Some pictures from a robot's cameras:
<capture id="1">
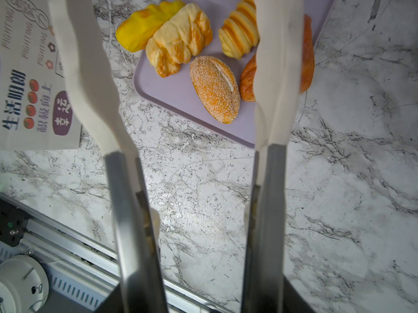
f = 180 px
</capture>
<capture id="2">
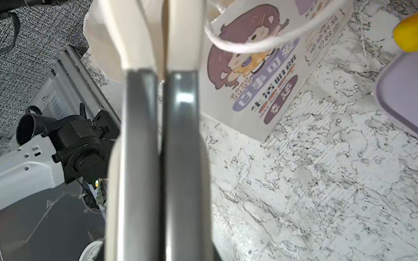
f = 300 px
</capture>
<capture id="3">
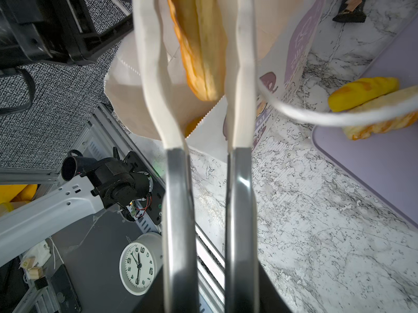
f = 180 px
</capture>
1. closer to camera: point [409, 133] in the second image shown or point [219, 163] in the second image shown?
Point [409, 133] in the second image shown
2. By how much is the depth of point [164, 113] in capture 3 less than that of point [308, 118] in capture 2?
36.4 cm
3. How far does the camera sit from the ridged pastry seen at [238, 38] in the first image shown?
26.4 cm
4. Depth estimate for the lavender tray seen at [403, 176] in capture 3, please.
28.7 cm
